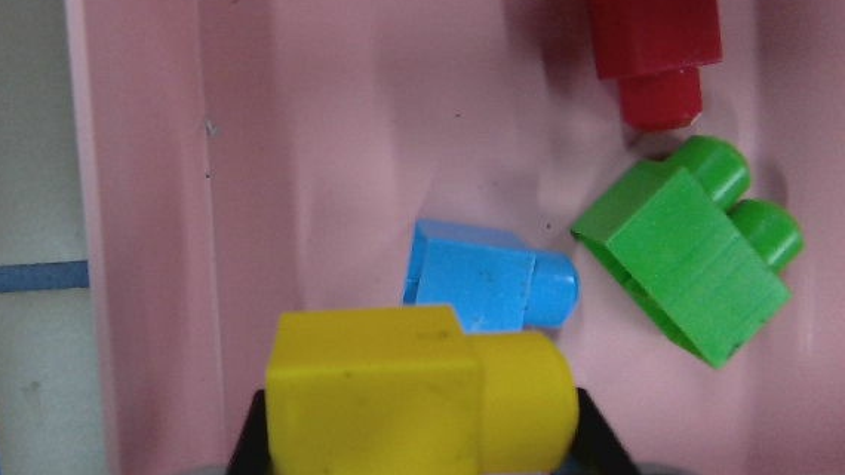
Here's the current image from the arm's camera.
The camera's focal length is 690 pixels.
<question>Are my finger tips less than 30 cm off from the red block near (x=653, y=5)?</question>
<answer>yes</answer>
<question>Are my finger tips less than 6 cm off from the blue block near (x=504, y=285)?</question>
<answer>no</answer>
